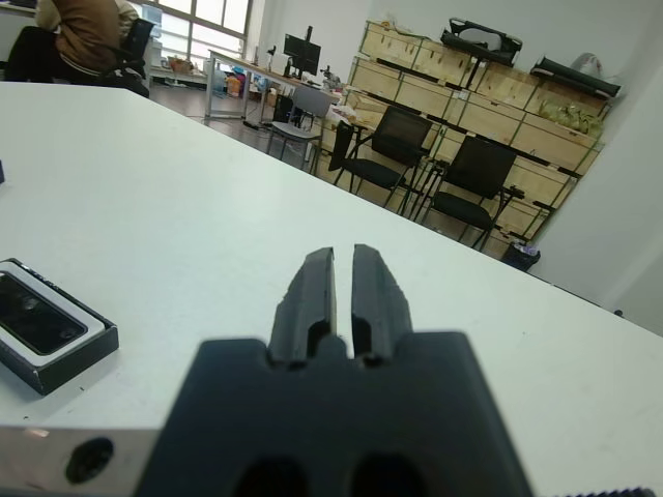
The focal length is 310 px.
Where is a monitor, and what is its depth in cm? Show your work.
Pixel: (305, 52)
Opposite edges: (284, 49), (318, 60)
Span in the image = √((318 - 284)² + (60 - 49)²) = 36 px
Real span ≈ 36.8 cm
Distance = focal length × real span / span in the image = 310 × 36.8 / 36 = 316.9 cm
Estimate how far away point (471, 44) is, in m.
2.112
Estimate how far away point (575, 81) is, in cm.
198.5
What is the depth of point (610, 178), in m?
1.883
